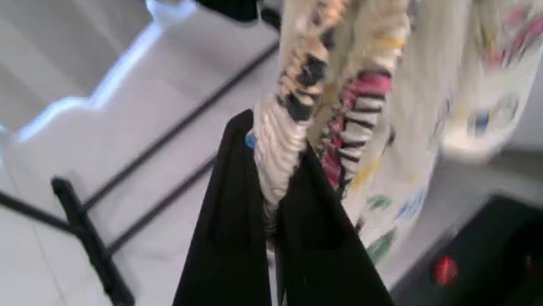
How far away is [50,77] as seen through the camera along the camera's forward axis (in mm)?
1120

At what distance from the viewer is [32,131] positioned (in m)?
1.049

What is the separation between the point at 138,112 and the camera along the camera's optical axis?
40.26 inches

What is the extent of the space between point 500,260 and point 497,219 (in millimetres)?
52

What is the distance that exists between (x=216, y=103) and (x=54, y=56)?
529 millimetres

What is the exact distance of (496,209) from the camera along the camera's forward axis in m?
0.569

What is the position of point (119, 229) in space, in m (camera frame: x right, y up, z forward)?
(-0.344, -0.174, 0.886)

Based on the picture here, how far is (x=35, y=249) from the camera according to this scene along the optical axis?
35.17 inches

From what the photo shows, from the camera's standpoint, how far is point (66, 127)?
40.83 inches

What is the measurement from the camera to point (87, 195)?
0.938 m

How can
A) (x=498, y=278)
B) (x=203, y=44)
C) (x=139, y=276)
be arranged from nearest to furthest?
(x=498, y=278) < (x=139, y=276) < (x=203, y=44)

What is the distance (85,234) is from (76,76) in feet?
1.693

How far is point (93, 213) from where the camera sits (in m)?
0.914

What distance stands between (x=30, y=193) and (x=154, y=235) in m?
0.378

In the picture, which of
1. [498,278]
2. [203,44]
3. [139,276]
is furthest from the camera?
[203,44]

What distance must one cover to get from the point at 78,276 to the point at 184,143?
0.377 meters

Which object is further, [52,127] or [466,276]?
[52,127]

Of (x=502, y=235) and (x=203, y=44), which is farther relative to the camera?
(x=203, y=44)

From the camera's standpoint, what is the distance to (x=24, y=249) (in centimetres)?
89.8

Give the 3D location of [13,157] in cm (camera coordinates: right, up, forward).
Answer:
(-70.3, -1.4, 101.9)

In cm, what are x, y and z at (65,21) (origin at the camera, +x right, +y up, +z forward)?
(-58.6, 37.2, 106.9)

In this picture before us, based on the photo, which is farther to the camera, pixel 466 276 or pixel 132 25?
pixel 132 25

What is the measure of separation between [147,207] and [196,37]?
492 millimetres
